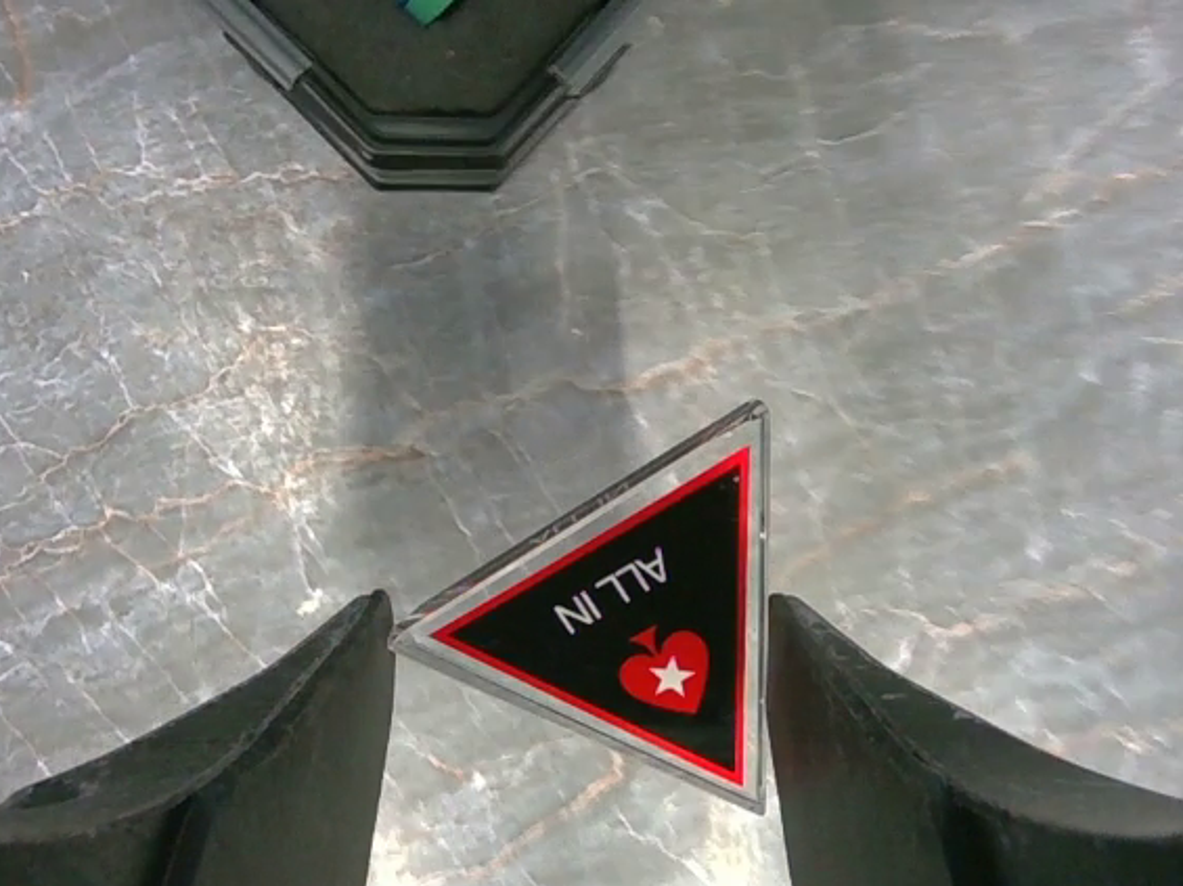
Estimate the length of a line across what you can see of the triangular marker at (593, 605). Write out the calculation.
True size ≈ 5.3 cm
Edge pixels: (426, 604), (765, 607)
Size in pixels = √((765 - 426)² + (607 - 604)²) = 339 px
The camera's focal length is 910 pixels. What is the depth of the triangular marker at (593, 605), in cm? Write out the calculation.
Depth = focal length × true size / size in pixels = 910 × 5.3 / 339 = 14.2 cm
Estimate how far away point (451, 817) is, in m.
0.216
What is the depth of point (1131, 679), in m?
0.230
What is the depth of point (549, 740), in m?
0.212
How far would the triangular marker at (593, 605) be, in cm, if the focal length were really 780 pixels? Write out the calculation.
Depth = focal length × true size / size in pixels = 780 × 5.3 / 339 = 12.2 cm
